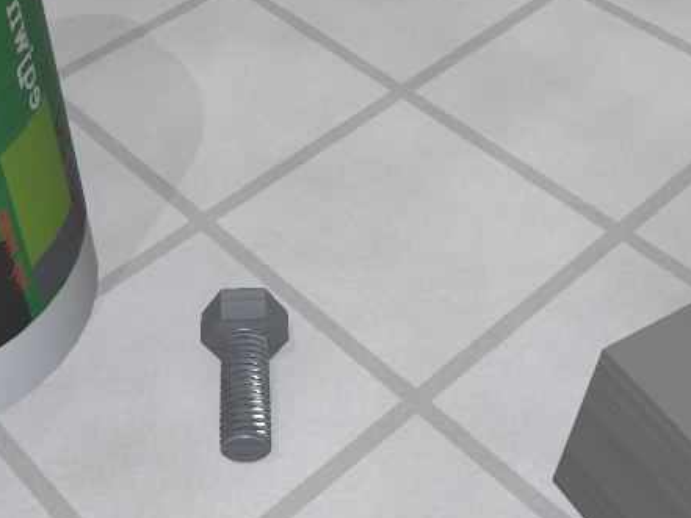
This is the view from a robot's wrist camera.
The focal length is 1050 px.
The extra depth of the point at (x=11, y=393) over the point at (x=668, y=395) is 32 millimetres.
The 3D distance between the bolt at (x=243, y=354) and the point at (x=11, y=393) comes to 38 millimetres.
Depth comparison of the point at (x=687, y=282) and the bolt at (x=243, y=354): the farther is the point at (x=687, y=282).
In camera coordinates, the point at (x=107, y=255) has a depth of 189 millimetres.
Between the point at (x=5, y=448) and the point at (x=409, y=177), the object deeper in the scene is the point at (x=409, y=177).
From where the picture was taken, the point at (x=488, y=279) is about 189 millimetres away.
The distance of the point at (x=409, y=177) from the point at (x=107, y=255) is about 60 millimetres.
